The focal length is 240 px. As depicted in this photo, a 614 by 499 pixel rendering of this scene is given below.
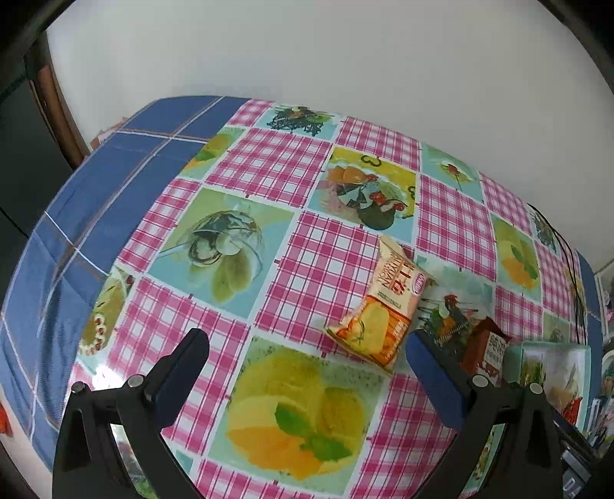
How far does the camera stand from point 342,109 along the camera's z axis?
32.1 centimetres

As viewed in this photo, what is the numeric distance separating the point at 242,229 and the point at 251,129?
175 millimetres

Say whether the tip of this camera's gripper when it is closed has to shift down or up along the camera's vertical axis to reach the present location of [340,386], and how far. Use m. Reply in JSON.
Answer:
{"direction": "down", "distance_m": 0.062}

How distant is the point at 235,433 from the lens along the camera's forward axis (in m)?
0.142

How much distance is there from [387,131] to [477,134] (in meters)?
0.157

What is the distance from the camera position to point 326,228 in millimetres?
228

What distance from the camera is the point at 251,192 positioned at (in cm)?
24.2

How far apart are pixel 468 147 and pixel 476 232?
16.7cm

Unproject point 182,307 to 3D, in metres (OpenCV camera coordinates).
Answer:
(-0.108, 0.038, 0.183)

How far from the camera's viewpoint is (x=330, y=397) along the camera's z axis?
0.162 metres

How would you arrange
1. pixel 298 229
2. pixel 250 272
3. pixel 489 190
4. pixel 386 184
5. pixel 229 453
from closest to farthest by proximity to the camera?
1. pixel 229 453
2. pixel 250 272
3. pixel 298 229
4. pixel 386 184
5. pixel 489 190

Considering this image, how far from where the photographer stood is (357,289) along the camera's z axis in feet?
0.671

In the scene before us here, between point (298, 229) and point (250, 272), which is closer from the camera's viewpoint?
point (250, 272)

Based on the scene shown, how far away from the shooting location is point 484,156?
281 mm

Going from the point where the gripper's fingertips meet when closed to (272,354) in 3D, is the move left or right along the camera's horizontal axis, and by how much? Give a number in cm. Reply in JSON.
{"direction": "left", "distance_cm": 2.6}

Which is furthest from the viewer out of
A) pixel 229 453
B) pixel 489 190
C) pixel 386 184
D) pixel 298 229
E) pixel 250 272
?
pixel 489 190

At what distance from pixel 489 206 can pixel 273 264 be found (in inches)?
12.76

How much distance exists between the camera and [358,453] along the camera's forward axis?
5.52 inches

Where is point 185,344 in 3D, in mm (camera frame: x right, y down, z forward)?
(-50, 33, 85)

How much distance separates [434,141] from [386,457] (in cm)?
42.2

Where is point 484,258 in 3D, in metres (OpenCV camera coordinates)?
(0.218, -0.006, 0.228)

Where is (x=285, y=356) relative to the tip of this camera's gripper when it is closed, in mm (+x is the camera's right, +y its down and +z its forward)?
(-16, 37, 44)

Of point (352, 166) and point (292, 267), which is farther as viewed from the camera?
point (352, 166)

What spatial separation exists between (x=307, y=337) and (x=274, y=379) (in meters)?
0.043

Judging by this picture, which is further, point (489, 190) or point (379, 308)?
point (489, 190)

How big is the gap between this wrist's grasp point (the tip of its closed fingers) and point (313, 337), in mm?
58

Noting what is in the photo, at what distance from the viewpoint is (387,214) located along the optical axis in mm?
240
